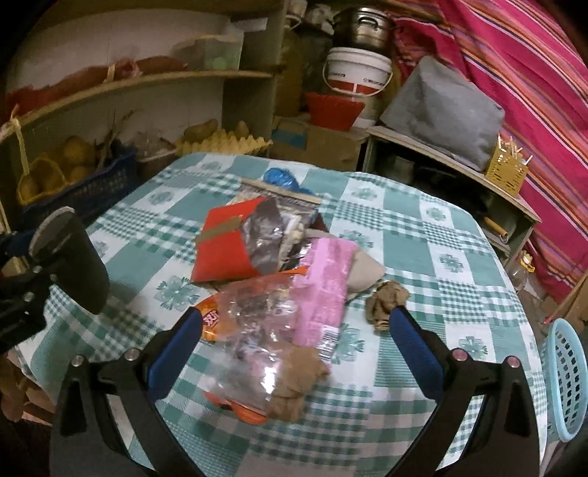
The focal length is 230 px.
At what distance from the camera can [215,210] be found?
21.1 centimetres

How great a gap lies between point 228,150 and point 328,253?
2.002ft

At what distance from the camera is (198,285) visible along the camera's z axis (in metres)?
0.210

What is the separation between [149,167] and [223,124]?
0.494 meters

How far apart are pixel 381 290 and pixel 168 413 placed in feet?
0.681

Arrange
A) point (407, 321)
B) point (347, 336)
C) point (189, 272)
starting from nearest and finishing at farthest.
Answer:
point (407, 321), point (347, 336), point (189, 272)

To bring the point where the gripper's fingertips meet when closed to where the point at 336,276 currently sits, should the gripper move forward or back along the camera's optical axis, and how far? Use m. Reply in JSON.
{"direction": "forward", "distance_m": 0.062}

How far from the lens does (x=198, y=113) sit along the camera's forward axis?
2.380 ft

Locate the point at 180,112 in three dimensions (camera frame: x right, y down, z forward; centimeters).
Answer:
(-42.0, -47.1, 65.3)

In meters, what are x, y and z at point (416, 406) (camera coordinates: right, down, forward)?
(0.101, 0.138, 0.130)

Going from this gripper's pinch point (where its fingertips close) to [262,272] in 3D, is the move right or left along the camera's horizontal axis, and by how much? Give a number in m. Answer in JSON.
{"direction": "left", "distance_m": 0.024}

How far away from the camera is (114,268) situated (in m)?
0.203

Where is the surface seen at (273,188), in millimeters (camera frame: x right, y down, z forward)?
(-21, -50, 213)

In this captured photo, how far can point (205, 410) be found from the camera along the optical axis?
0.120 m

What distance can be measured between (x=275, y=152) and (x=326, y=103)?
0.267m

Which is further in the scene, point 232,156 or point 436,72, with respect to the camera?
point 436,72

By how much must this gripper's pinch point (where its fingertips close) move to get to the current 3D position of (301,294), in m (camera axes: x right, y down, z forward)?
(0.004, 0.005, 0.042)

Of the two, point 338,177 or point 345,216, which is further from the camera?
point 338,177

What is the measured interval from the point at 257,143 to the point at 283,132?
107 mm

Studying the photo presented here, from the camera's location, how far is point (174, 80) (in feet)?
1.459

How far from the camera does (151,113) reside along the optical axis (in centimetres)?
55.4

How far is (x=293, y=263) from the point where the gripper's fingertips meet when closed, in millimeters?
62

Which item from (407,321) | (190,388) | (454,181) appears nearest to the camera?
(407,321)

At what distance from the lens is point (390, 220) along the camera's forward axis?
35.0 cm

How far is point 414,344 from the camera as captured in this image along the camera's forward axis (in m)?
0.078

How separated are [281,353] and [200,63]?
0.729 m
